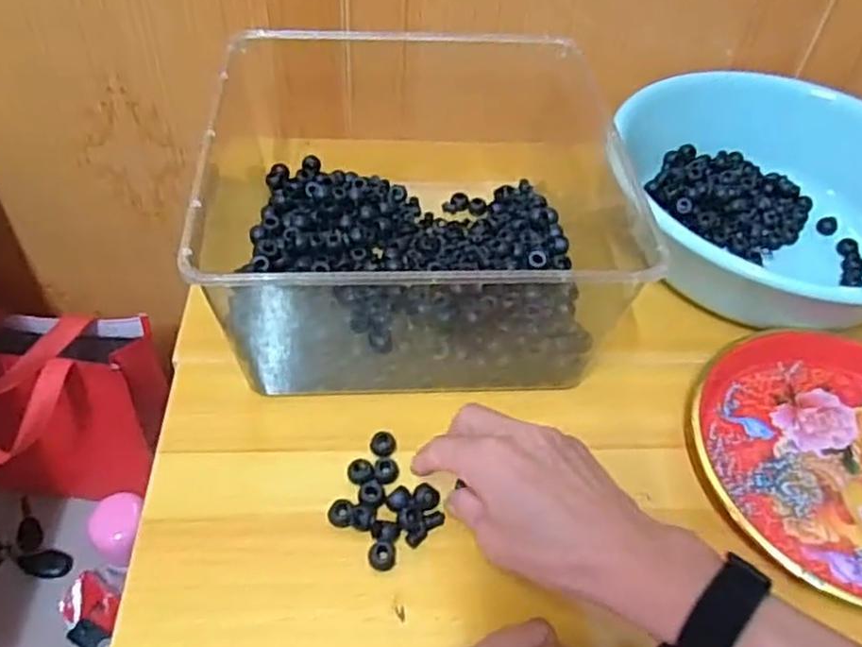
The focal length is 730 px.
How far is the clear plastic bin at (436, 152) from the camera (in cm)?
61.0
